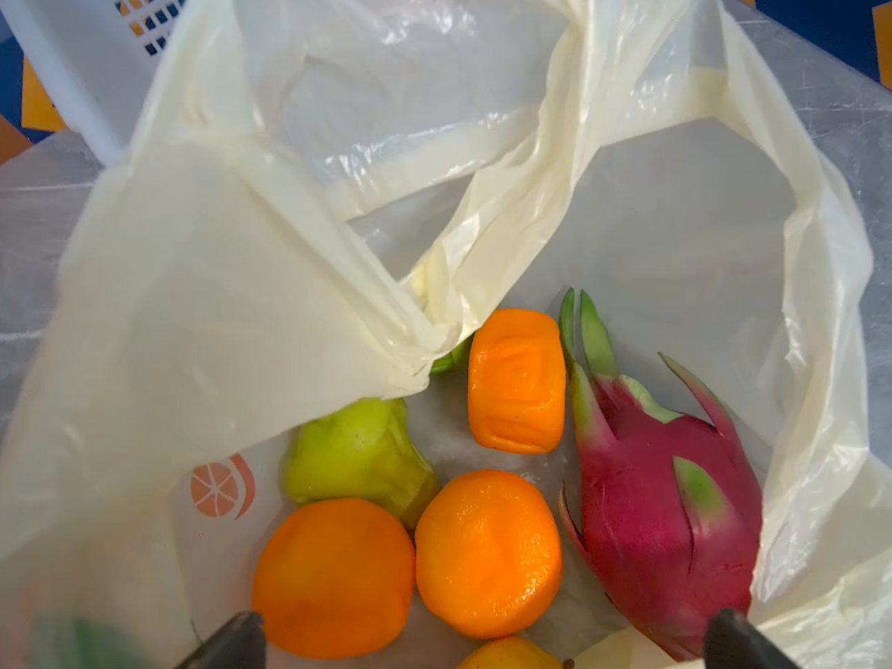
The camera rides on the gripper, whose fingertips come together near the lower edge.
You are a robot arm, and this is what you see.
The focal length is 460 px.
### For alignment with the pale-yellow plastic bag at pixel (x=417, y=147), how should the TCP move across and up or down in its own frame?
left by 1.8cm; up by 8.2cm

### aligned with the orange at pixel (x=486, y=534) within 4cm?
no

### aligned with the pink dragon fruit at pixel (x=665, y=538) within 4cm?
no

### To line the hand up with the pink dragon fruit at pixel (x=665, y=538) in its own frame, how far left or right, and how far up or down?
right by 7.5cm; down by 5.4cm

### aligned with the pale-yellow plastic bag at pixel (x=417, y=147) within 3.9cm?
no

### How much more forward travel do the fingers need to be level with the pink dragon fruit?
about 8.0cm

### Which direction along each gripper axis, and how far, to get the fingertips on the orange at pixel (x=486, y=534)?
right by 0.2cm; down by 7.5cm; forward by 10.3cm

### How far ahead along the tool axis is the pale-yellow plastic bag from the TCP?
about 8.6cm

